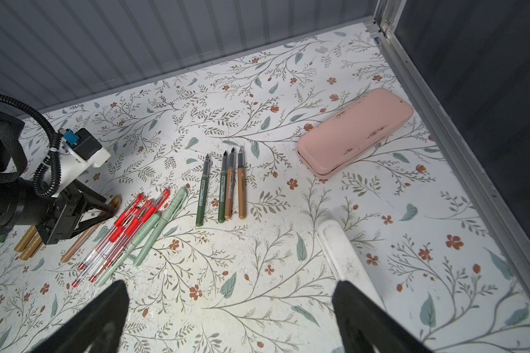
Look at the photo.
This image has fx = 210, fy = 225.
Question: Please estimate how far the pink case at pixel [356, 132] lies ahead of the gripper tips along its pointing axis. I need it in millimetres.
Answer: about 241mm

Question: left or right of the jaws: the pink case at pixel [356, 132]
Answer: right

